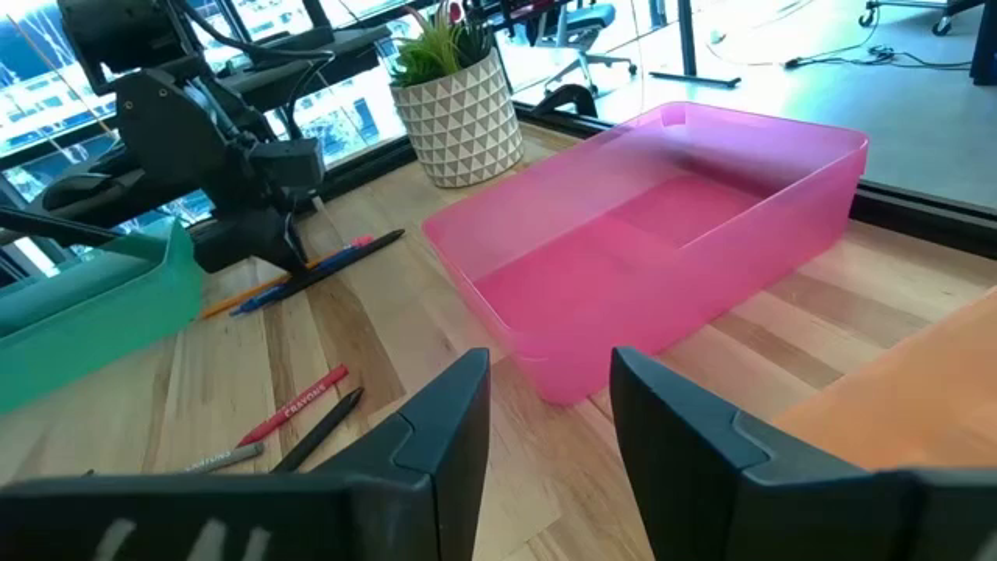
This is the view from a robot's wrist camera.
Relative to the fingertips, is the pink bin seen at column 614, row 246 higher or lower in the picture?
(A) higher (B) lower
(A) higher

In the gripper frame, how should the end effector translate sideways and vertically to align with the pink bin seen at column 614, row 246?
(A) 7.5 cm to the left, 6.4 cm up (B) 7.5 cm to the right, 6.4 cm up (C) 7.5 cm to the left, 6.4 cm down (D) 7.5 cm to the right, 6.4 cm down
(D) 7.5 cm to the right, 6.4 cm down

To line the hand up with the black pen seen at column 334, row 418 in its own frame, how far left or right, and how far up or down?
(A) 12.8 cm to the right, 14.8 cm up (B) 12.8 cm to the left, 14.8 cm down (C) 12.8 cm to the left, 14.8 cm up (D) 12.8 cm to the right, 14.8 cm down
(B) 12.8 cm to the left, 14.8 cm down

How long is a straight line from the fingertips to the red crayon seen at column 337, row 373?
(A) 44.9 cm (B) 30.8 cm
(B) 30.8 cm

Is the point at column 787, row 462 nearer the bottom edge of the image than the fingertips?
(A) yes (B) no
(A) yes

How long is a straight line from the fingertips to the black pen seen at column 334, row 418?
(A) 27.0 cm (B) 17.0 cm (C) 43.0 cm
(A) 27.0 cm

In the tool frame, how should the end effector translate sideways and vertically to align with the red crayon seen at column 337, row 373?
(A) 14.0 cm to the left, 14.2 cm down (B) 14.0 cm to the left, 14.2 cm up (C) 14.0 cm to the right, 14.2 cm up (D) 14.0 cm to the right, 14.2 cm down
(A) 14.0 cm to the left, 14.2 cm down

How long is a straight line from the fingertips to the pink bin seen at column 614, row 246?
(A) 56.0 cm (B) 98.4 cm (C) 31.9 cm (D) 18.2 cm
(C) 31.9 cm

